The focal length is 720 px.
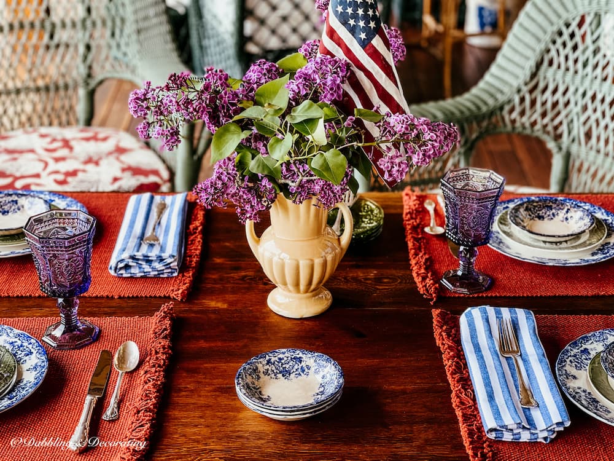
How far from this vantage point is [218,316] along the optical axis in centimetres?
109

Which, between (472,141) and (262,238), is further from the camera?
(472,141)

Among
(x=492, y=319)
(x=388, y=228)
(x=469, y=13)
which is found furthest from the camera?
(x=469, y=13)

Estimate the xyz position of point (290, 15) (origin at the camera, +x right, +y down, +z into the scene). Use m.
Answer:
(-0.06, -0.81, 2.71)

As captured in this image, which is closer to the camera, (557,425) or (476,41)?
(557,425)

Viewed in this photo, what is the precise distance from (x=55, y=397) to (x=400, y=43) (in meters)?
0.69

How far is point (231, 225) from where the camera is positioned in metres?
1.37

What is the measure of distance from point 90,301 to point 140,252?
4.9 inches

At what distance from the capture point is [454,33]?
4.44m

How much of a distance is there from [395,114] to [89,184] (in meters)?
1.15

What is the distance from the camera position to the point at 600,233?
1.27 meters

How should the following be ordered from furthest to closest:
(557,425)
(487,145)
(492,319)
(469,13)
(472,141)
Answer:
(469,13)
(487,145)
(472,141)
(492,319)
(557,425)

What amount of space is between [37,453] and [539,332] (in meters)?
0.69

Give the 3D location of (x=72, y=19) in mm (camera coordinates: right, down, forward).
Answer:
(-724, -650, 2211)

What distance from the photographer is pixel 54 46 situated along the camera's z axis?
7.29ft

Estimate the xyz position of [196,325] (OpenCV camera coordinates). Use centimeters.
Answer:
(-16, 14, 107)

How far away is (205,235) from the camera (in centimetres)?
133

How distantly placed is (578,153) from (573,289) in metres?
0.90

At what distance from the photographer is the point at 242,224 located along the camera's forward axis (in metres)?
1.37

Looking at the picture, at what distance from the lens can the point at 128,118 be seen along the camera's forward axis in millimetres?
3676

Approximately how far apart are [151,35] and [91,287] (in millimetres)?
1277

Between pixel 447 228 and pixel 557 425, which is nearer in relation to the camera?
pixel 557 425

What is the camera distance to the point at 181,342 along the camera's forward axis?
3.38 ft
